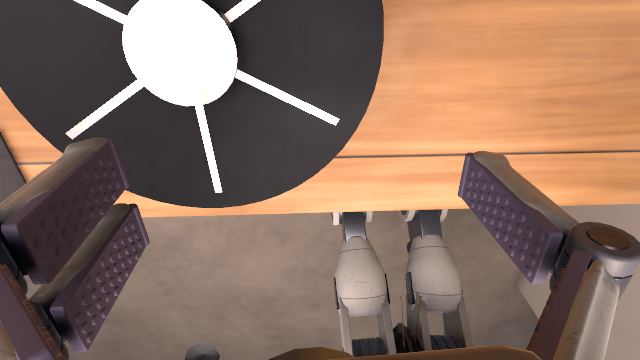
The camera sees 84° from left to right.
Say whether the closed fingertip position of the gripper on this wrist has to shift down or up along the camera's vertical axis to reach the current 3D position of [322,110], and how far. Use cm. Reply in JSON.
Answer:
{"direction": "up", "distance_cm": 3.6}

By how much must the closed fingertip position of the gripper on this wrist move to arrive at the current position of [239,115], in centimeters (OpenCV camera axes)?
(-3.4, -3.4, 4.8)

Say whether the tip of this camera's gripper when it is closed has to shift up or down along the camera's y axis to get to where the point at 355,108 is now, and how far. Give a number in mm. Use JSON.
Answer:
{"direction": "up", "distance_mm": 37}

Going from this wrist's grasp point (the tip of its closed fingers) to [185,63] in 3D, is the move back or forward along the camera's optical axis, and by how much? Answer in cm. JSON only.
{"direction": "forward", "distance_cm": 2.5}

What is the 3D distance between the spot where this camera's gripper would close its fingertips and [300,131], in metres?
0.060

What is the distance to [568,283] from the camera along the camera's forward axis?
76 millimetres

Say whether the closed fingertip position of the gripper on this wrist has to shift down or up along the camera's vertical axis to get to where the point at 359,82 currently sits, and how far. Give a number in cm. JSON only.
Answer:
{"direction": "up", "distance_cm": 4.9}

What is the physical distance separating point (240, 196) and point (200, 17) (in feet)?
0.318

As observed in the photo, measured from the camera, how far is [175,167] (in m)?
0.195

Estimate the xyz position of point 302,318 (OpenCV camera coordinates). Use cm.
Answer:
(-8.1, 63.9, 165.1)

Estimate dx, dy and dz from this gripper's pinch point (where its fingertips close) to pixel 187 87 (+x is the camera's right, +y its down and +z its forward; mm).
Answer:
(-54, -43, 31)

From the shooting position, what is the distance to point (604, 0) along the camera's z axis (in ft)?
0.812

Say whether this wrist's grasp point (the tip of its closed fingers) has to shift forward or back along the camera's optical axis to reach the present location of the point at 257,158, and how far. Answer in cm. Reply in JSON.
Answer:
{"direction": "forward", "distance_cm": 6.1}

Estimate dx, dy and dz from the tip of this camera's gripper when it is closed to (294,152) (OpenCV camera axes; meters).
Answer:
(-0.007, -0.016, 0.061)

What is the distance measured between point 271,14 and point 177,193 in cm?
11.1

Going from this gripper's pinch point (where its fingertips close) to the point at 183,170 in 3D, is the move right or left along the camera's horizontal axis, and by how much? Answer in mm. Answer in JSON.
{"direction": "left", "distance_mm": 68}

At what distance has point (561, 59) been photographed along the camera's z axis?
0.268m

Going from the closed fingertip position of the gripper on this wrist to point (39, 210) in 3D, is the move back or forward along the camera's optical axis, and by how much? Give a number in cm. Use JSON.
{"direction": "back", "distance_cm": 4.9}

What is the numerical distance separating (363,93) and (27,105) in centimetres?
16.2

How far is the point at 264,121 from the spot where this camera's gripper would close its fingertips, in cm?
6.3
